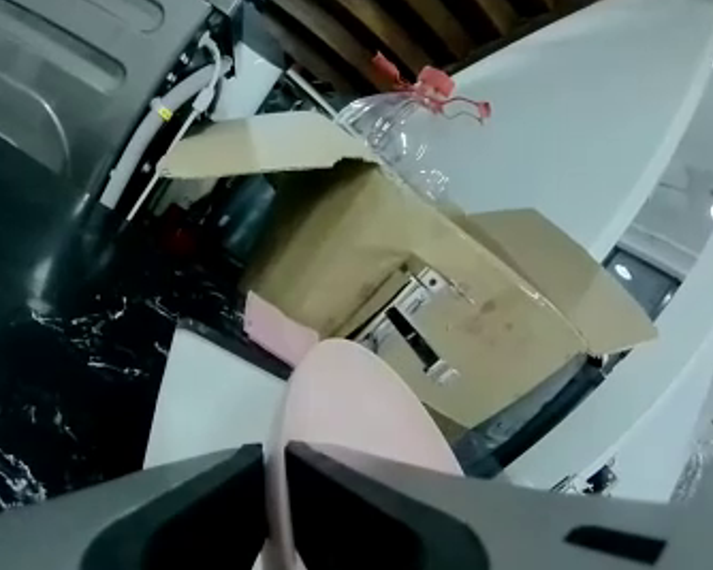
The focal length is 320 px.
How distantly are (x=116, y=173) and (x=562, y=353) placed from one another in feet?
2.657

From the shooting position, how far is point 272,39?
0.967 metres

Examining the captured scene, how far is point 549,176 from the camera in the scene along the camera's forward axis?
1091 mm

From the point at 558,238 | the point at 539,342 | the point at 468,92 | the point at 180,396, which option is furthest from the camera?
the point at 468,92

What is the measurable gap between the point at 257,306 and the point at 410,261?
0.193m

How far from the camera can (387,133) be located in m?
0.483

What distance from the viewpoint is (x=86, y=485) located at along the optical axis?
92 millimetres

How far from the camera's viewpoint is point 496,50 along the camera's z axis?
149.2 cm

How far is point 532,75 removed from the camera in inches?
54.56

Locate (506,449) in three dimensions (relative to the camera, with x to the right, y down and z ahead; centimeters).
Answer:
(73.9, 75.9, 145.0)

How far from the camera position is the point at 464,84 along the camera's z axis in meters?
1.771

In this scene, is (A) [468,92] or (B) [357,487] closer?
(B) [357,487]

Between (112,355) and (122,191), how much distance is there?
1.130ft

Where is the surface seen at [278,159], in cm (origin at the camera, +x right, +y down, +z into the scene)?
(-7.9, -13.6, 32.5)

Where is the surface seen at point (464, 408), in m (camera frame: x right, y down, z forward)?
(0.219, 0.241, 0.632)

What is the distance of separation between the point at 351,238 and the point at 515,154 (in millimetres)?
1176

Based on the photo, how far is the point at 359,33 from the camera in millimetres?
1676

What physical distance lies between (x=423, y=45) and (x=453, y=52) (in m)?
0.215

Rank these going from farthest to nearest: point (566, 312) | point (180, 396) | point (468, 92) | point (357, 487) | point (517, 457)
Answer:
point (468, 92), point (517, 457), point (566, 312), point (180, 396), point (357, 487)

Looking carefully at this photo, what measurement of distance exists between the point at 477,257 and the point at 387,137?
22.3 cm

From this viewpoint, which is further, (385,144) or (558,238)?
(558,238)

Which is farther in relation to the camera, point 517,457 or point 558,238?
point 517,457

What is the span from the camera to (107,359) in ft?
0.491
